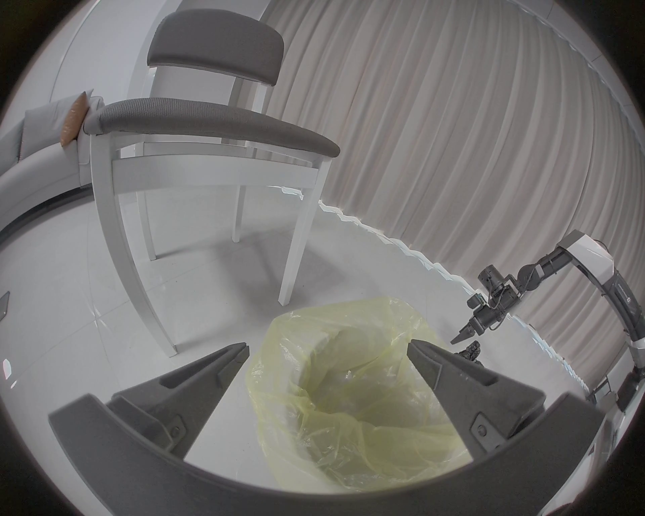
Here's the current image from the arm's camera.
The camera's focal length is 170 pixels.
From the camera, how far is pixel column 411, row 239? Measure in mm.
1224 mm
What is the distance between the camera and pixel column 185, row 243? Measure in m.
0.578 m
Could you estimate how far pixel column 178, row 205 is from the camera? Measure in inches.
30.7 in
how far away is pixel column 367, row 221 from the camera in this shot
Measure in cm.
132.5 cm
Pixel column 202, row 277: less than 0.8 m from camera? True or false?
true
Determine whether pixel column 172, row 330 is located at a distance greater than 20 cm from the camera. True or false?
true
